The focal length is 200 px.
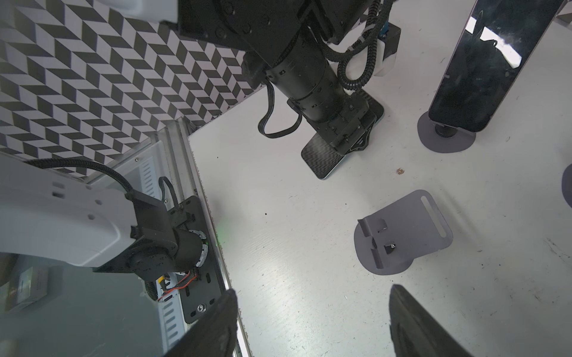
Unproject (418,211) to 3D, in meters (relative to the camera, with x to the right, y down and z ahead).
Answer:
(0.128, 0.026, 0.212)

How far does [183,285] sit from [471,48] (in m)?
0.503

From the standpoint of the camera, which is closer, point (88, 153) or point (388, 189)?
point (388, 189)

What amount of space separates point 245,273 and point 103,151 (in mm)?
470

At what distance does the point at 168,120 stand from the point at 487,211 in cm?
65.0

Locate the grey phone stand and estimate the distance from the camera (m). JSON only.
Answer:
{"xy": [408, 228], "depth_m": 0.216}

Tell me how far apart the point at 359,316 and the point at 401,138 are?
0.889ft

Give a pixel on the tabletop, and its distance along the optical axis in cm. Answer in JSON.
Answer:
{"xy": [278, 235], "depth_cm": 33.7}

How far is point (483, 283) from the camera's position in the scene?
0.829 ft

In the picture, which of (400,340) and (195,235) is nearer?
(400,340)

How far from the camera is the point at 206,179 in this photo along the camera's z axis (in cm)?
41.7

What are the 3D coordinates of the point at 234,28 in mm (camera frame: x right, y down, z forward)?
(-45, -104, 142)

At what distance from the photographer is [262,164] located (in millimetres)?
395

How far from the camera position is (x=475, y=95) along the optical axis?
0.244 meters

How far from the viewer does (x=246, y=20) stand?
0.142 metres

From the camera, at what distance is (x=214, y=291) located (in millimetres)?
322

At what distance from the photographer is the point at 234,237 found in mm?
355

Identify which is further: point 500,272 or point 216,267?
point 216,267

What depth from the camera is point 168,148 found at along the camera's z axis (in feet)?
1.572
